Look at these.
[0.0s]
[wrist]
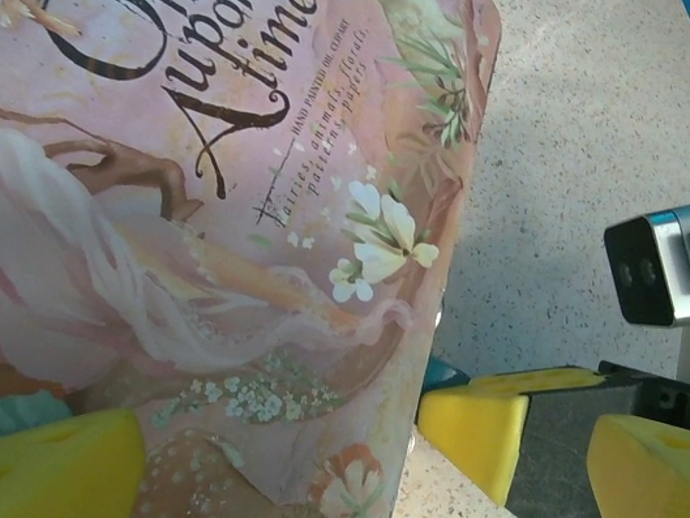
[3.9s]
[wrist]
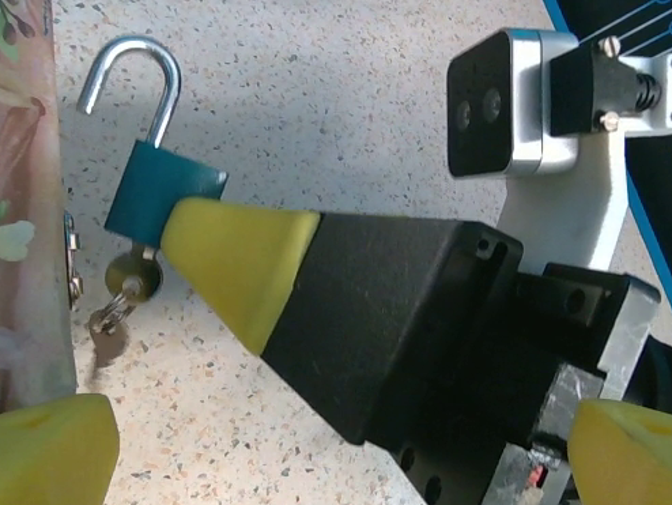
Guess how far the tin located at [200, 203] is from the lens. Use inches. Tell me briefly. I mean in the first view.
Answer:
I'd say 4.6 in.
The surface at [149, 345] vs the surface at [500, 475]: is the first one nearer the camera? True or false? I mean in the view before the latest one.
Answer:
true
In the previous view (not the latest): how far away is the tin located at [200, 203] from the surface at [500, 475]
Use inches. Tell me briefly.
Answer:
Close to 4.8 in.
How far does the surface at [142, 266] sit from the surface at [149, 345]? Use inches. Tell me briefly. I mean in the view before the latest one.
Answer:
Approximately 0.6 in.
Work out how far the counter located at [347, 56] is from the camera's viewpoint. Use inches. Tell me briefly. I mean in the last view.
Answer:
Somewhere near 12.6 in.
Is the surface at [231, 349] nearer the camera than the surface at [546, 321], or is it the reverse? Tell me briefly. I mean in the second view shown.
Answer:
The closer one is the surface at [546, 321].
